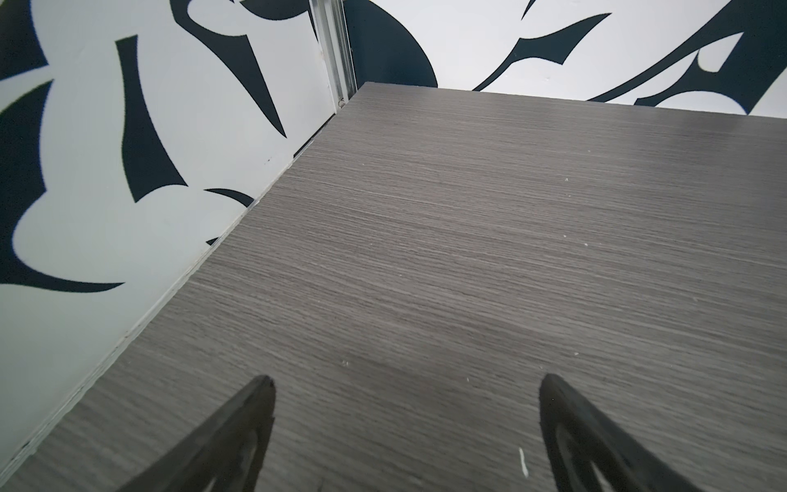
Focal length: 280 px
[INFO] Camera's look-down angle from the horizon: 48°
